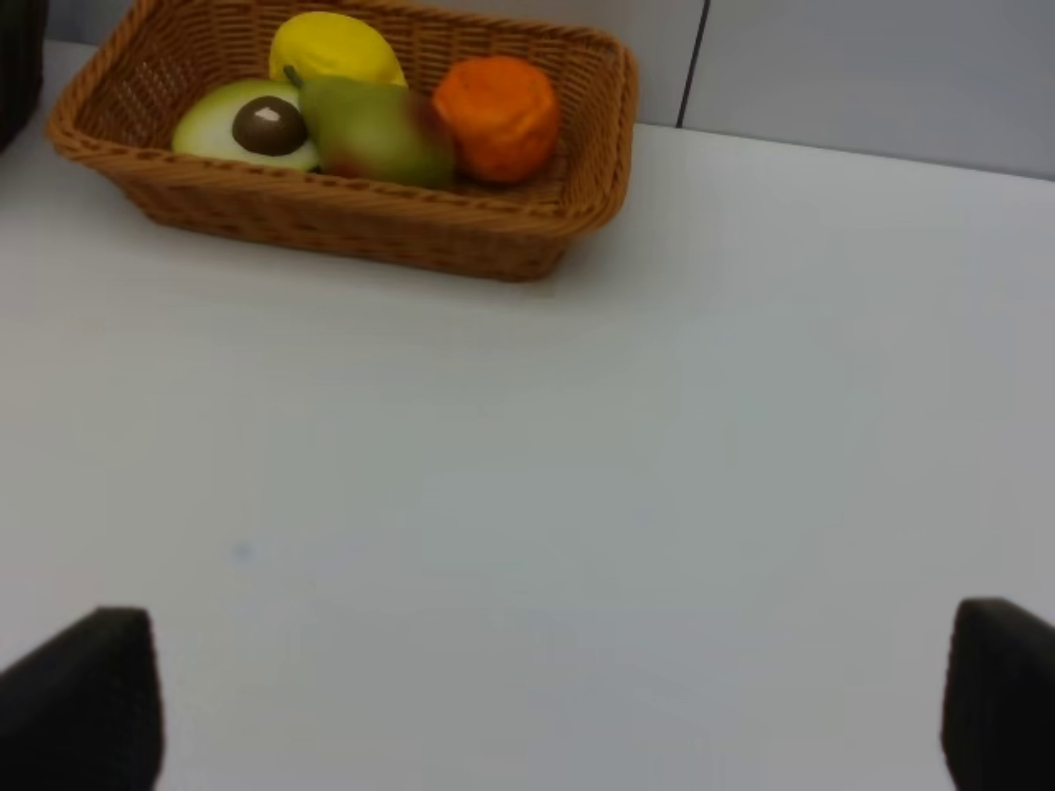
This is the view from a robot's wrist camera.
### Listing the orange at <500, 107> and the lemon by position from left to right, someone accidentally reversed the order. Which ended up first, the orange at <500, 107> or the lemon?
the orange

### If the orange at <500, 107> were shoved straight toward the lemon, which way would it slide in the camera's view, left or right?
left

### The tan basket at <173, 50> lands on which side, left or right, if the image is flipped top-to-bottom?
left

